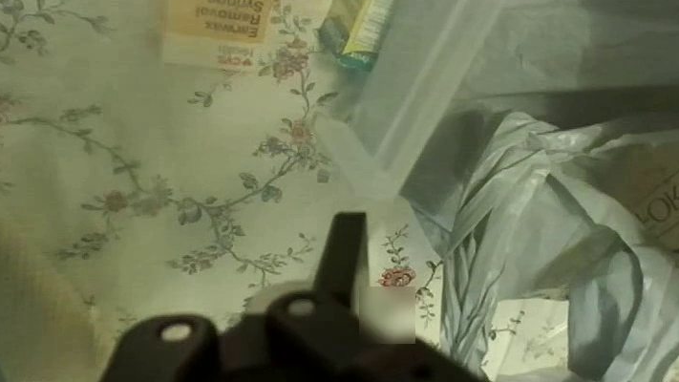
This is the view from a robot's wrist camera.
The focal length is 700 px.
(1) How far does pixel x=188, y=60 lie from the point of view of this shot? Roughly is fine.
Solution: 41 cm
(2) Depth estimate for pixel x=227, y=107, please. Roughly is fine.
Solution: 43 cm
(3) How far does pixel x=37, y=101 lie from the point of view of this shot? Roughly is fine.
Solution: 39 cm
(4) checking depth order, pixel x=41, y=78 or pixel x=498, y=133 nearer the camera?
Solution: pixel x=498, y=133
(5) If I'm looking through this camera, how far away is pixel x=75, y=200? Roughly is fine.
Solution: 43 cm
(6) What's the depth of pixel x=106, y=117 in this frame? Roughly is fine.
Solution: 41 cm
